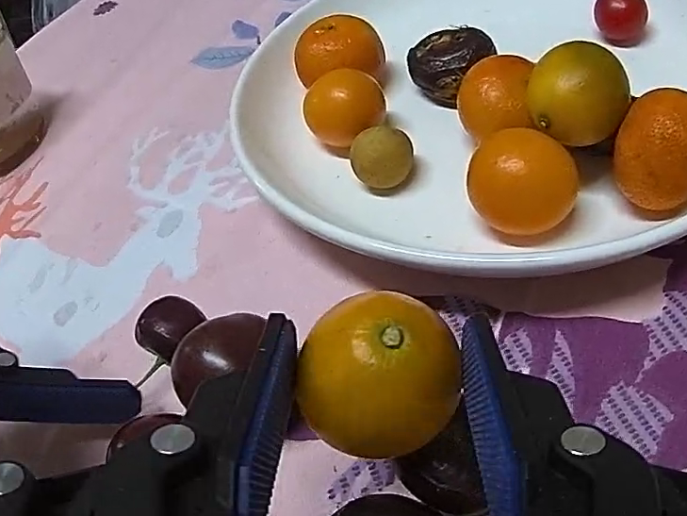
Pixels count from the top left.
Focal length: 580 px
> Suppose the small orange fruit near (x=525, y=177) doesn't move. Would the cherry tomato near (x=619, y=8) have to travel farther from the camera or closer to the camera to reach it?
Closer
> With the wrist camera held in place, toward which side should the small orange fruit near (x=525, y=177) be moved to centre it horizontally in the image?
Left
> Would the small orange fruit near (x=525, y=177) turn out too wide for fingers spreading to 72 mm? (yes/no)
No
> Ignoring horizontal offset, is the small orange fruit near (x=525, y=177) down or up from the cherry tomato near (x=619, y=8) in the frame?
Down
